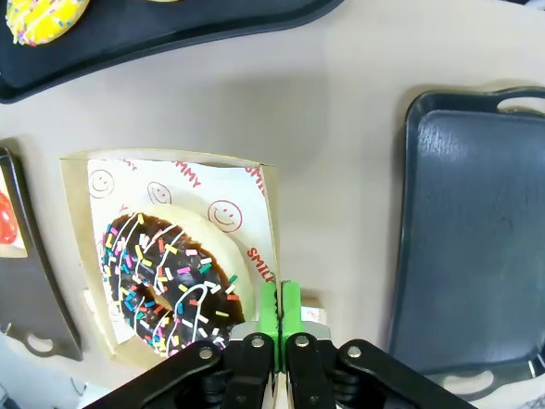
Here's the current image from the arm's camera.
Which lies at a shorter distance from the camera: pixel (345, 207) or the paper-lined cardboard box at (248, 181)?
The paper-lined cardboard box at (248, 181).
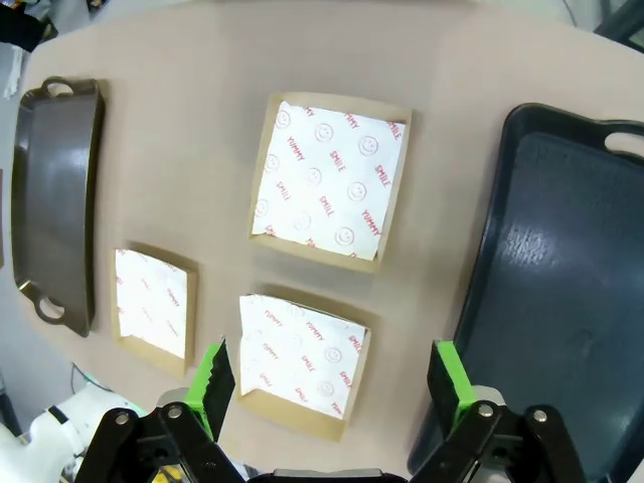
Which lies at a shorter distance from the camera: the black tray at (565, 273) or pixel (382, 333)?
The black tray at (565, 273).
